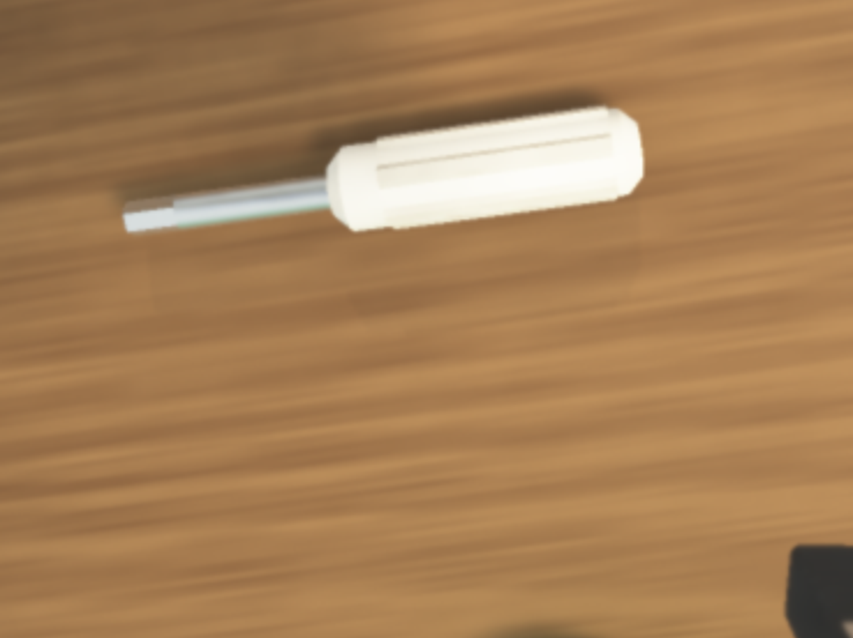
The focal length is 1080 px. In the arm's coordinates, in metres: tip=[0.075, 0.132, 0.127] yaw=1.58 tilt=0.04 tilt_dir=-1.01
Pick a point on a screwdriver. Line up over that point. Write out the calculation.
Screwdriver: pixel (433, 176)
Spot straight below the gripper: (413, 232)
Offset right in the image ≈ 0.005 m
Offset up in the image ≈ 0.015 m
Image right, in the arm's axes = (cos(yaw), sin(yaw)) = (cos(1.58), sin(1.58)) = (-0.009, 1.000)
Image up, in the arm's axes = (-sin(yaw), cos(yaw)) = (-1.000, -0.009)
Move = offset right * image right + offset up * image up = 0.005 * (-0.009, 1.000) + 0.015 * (-1.000, -0.009) = (-0.015, 0.005) m
New position = tip + move = (0.075, 0.132) + (-0.015, 0.005) = (0.060, 0.137) m
Length of the move = sqrt((-0.015)^2 + 0.005^2) = 0.016 m
Lined up before the move (within 0.02 m)? 0.016 < 0.02, so yes
